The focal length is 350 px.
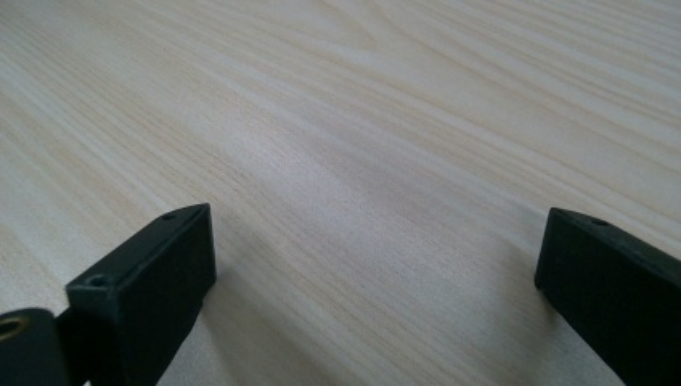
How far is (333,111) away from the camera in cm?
12.6

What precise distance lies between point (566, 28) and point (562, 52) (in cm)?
1.6

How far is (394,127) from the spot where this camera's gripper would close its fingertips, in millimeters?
32

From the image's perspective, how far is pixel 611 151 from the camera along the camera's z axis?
4.67 inches

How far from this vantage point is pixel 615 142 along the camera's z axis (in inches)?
4.75

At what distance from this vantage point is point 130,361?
0.053 m

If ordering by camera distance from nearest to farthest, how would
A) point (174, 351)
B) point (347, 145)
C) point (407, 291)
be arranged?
point (174, 351), point (407, 291), point (347, 145)

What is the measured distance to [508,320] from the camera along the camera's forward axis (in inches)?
3.67

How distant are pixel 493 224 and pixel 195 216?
0.276 feet

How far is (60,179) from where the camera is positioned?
0.114 metres

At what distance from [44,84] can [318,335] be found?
0.460 ft

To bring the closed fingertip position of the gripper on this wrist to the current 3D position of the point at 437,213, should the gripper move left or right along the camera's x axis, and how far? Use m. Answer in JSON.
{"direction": "right", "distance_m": 0.021}

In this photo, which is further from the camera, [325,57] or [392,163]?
[325,57]

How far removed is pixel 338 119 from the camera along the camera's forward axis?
12.4 centimetres

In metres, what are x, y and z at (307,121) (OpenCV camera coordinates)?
(-0.011, -0.025, 0.124)

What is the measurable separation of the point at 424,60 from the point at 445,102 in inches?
0.87

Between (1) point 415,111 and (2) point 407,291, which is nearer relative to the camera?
(2) point 407,291

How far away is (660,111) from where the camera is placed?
0.127m

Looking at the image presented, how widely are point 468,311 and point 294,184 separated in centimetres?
6.3

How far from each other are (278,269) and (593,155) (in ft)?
0.364

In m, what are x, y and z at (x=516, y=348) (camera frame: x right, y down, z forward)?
(0.046, 0.040, 0.090)

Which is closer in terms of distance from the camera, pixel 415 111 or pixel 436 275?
pixel 436 275

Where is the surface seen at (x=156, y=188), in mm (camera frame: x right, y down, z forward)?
(-59, -1, 112)

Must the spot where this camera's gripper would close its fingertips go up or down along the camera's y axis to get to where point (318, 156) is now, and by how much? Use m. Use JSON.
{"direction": "up", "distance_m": 0.019}

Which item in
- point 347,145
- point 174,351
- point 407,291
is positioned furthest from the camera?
point 347,145

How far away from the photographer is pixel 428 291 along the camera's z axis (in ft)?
0.317

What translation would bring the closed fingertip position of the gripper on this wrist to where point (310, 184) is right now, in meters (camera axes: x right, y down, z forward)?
(-0.018, -0.009, 0.000)
